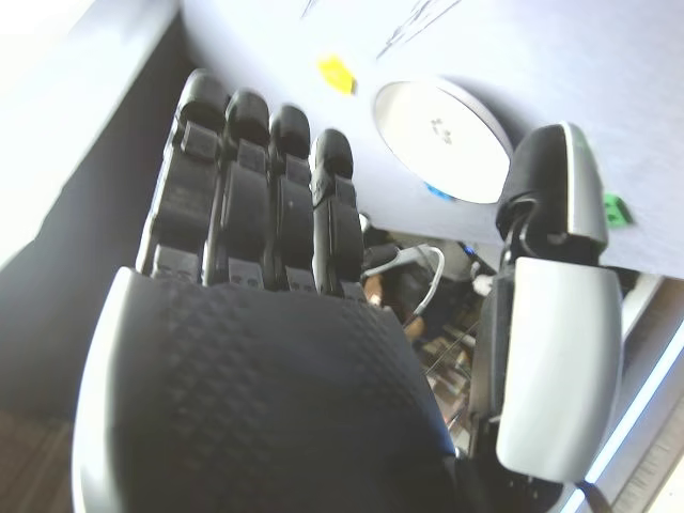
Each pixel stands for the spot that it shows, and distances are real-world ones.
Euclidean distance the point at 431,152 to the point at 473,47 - 16.7 cm
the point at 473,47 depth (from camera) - 30.1 cm
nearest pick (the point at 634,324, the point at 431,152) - the point at 431,152
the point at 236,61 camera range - 66.3 cm
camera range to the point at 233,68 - 70.3 cm
